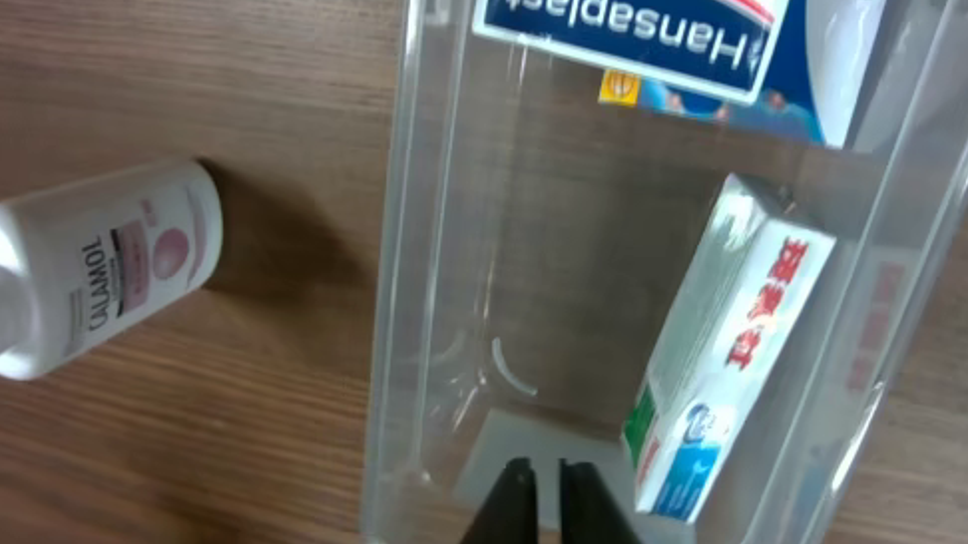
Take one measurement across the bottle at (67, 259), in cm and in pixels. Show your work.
Physical size ≈ 5.7 cm
Endpoints: (50, 189), (90, 348)
Apparent size = √((90 - 50)² + (348 - 189)²) = 164 px
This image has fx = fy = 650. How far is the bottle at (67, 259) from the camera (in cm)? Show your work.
Depth = focal length × physical size / apparent size = 650 × 5.7 / 164 = 22.6 cm
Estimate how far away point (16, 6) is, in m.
0.27
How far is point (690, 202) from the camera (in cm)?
25.3
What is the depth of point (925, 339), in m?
0.26
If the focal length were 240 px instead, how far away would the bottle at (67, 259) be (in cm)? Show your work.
Depth = focal length × physical size / apparent size = 240 × 5.7 / 164 = 8.3 cm
